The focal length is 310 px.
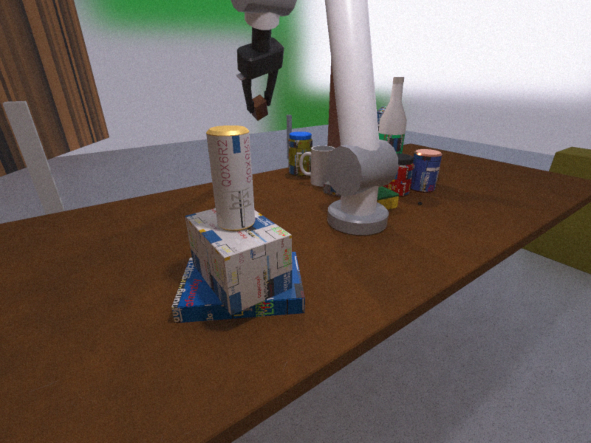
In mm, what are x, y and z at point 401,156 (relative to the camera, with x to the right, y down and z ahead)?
(290, -179, 850)

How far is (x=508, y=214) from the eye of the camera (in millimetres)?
757

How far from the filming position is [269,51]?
0.764 metres

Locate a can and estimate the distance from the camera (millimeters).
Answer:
(425, 170), 862 millimeters

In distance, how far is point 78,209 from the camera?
2.597ft

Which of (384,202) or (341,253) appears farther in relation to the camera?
(384,202)

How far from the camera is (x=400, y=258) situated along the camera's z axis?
1.912 feet

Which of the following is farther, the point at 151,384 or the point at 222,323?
the point at 222,323

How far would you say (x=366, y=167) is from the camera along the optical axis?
23.48 inches

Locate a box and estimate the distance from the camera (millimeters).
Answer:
(241, 259), 384 millimeters

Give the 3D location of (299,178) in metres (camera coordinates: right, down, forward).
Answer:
(0.013, -0.141, 1.015)

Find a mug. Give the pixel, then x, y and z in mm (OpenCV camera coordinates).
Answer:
[317, 164], at (64, -169, 919)

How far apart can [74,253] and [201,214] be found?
315mm

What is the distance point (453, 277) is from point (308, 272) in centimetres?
24.5

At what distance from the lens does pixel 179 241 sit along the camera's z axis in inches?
25.19

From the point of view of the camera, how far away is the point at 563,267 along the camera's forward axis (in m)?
1.790

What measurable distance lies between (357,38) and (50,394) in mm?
686

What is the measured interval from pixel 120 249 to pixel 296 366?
44.1cm

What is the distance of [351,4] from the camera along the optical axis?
552 millimetres
